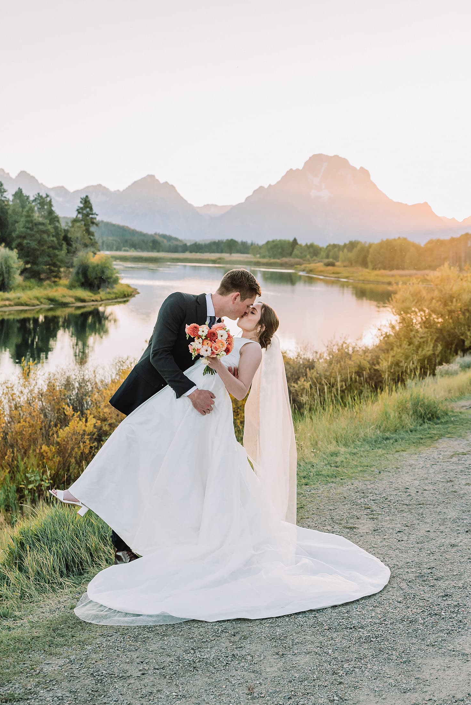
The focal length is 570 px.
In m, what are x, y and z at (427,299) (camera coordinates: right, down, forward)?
(5.54, -1.53, 16.38)

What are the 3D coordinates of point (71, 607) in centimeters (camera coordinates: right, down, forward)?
(-99, 154, 348)

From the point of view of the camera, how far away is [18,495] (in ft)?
24.4

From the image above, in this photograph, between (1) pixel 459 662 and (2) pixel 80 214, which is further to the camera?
(2) pixel 80 214

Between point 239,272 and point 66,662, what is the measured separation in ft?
7.96

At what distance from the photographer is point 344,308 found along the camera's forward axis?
54.1 m

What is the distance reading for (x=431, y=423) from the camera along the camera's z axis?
829 centimetres

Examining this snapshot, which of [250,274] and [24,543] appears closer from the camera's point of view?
[250,274]

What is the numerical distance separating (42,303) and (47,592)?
59788 mm

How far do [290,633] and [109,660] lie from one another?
953 millimetres

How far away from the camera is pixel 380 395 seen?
1034cm

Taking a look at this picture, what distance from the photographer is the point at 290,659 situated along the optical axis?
9.36ft

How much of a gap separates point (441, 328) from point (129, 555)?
14.4m

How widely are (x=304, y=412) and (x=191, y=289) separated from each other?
56312mm

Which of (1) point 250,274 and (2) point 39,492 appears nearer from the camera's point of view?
(1) point 250,274

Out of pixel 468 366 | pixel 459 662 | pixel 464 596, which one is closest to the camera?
pixel 459 662

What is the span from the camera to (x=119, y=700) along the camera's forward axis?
8.41ft

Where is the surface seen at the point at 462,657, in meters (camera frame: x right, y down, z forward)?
(1.11, 1.50, 2.81)

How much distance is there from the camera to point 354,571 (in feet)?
12.4

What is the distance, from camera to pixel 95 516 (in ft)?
15.6

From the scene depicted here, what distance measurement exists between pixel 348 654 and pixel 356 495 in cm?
278

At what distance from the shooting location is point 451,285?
1643 centimetres

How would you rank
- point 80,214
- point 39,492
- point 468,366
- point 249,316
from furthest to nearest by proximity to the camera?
point 80,214, point 468,366, point 39,492, point 249,316
